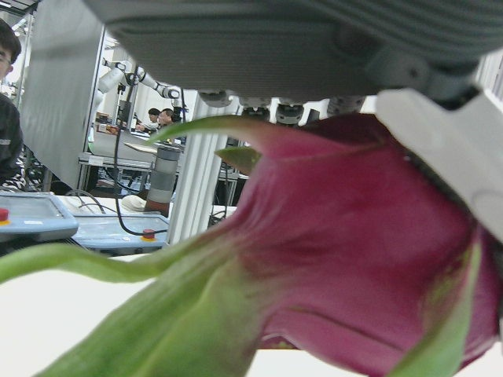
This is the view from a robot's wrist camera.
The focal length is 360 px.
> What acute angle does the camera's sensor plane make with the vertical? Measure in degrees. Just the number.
11
